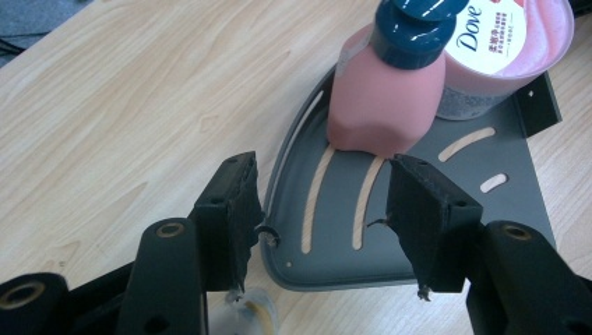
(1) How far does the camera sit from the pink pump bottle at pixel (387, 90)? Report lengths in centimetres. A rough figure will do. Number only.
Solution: 16
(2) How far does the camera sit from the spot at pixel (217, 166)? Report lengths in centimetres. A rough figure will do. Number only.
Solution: 26
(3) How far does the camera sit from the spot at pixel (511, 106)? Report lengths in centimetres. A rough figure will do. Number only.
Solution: 26
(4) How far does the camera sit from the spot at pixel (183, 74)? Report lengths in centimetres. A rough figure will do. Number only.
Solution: 29
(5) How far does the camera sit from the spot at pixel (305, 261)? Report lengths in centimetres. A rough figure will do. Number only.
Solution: 24
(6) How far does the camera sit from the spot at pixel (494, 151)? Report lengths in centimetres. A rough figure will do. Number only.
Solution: 25
